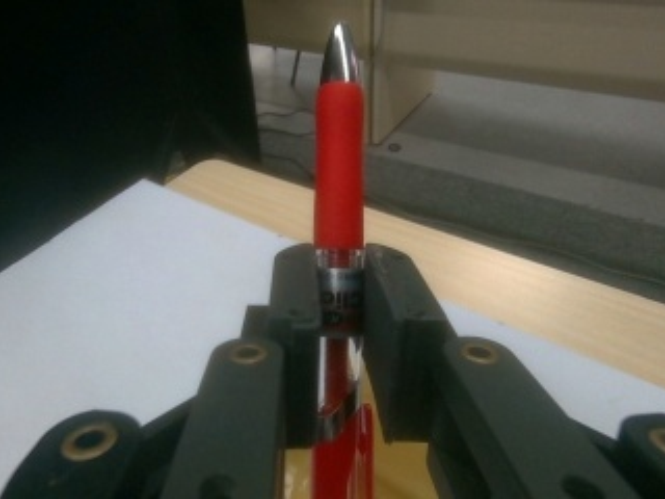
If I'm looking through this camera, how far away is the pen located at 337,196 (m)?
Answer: Approx. 0.09 m
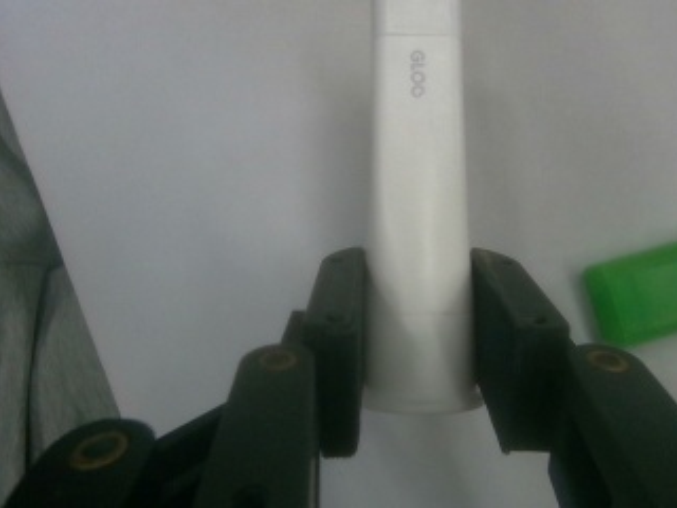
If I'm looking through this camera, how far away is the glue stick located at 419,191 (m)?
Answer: Approx. 0.08 m
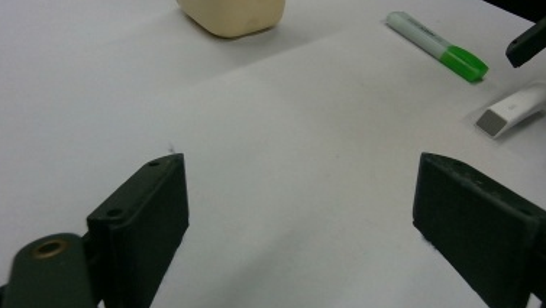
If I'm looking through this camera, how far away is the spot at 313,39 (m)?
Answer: Approx. 0.31 m
